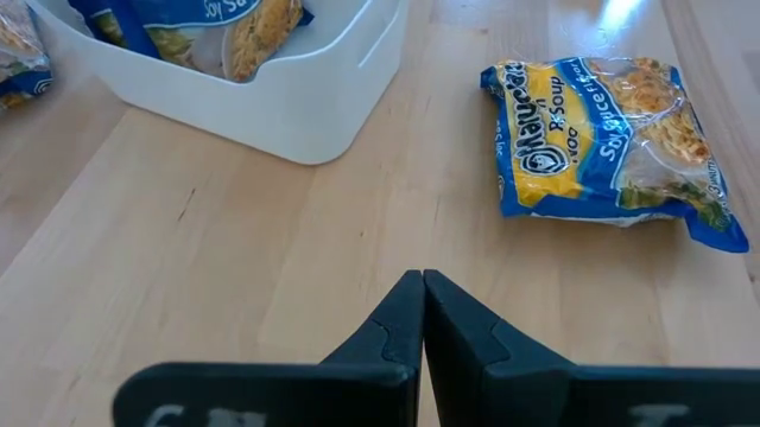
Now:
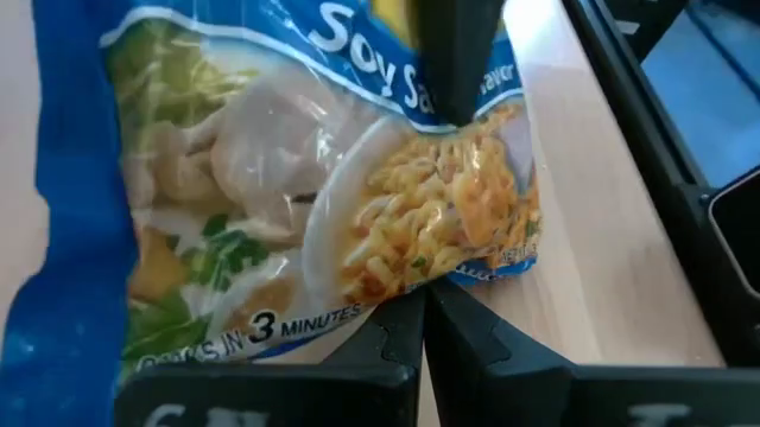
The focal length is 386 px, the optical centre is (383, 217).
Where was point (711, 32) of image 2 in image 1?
out of view
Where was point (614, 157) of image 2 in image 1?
out of view
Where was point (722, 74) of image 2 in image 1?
out of view
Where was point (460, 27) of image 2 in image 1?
out of view
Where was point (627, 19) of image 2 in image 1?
out of view
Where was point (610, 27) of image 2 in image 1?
out of view
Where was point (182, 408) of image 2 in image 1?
on the gripper
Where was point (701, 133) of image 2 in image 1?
out of view
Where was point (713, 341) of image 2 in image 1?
out of view
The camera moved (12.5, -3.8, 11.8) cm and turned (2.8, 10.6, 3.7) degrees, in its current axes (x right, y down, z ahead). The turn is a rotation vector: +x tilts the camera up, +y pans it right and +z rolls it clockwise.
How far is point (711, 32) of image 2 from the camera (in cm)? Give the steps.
Same point in image 1: out of view, so can't triangulate
Depth by eye ≈ 220.5 cm
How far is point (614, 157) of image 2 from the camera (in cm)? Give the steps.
Same point in image 1: out of view, so can't triangulate
Depth by eye ≈ 18.7 cm
